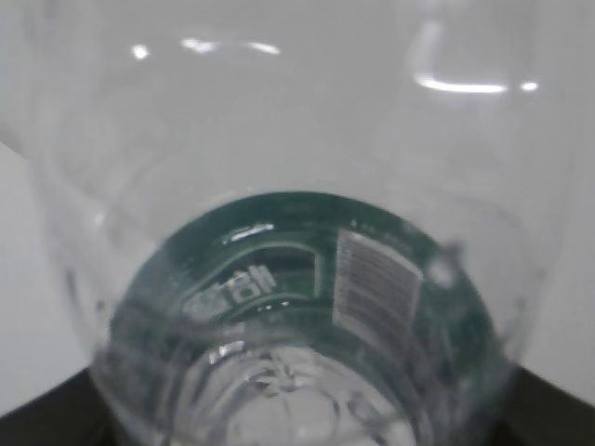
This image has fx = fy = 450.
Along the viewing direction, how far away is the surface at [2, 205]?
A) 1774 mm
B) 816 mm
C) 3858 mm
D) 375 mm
D) 375 mm
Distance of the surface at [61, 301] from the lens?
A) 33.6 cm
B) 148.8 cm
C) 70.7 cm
A) 33.6 cm
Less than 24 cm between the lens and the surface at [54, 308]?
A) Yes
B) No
B) No
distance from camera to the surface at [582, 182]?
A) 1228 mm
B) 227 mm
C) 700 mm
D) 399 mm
D) 399 mm
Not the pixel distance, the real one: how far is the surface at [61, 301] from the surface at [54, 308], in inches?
0.4 in.
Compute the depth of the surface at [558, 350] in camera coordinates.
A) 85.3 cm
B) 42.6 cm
B) 42.6 cm
